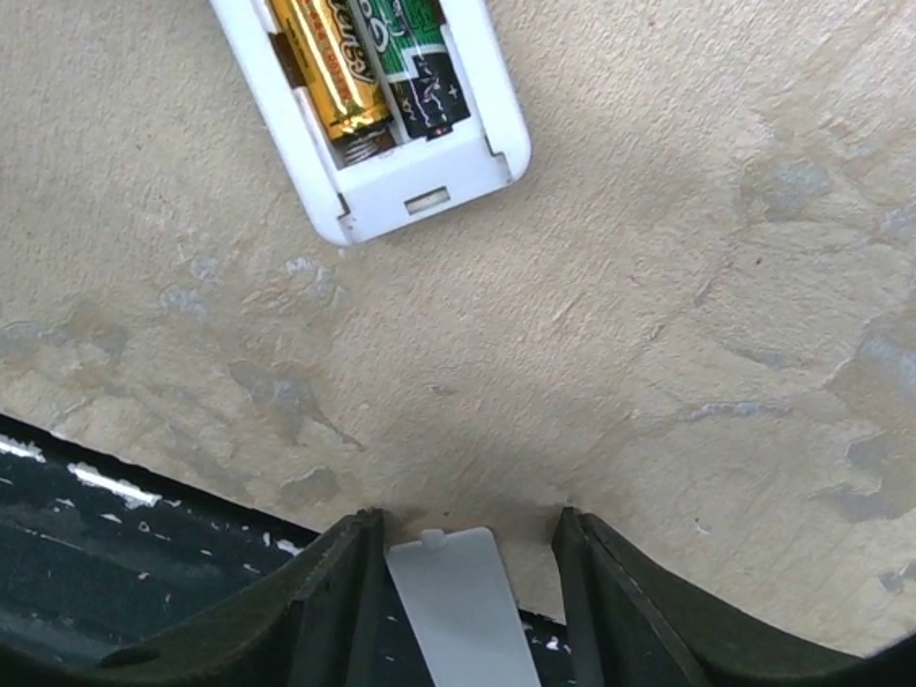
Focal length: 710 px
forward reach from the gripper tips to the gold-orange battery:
21 millimetres
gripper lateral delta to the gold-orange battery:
19 millimetres left
